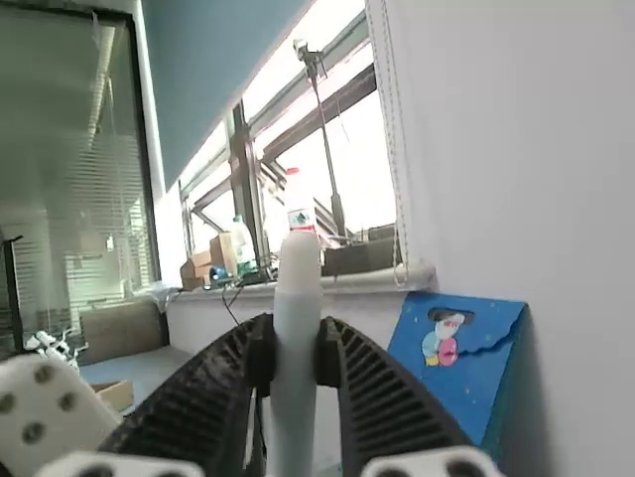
Input: Estimate depth: the pen at (296, 329).
A. 0.12 m
B. 0.44 m
C. 0.83 m
D. 0.23 m
Output: A.
Input: What's the camera's distance to the surface at (397, 69)?
A. 1.29 m
B. 0.35 m
C. 0.68 m
D. 0.18 m
Output: C.
Input: How far into the scene is the surface at (147, 46), counting from the camera?
A. 6.11 m
B. 2.61 m
C. 9.33 m
D. 4.00 m
Output: B.
Input: what's the real distance the pen at (296, 329) to the surface at (147, 46)
A. 2.93 m
B. 5.97 m
Output: A.
Input: Okay, the surface at (89, 133) versus the surface at (499, 248): which one's closer to the camera?
A. the surface at (89, 133)
B. the surface at (499, 248)
Output: B.
Input: What's the z-distance of the surface at (102, 328) from the camera?
A. 2.35 m
B. 1.25 m
Output: A.
Input: I'd like the distance from the camera to the surface at (94, 305).
A. 2.54 m
B. 1.20 m
Output: A.
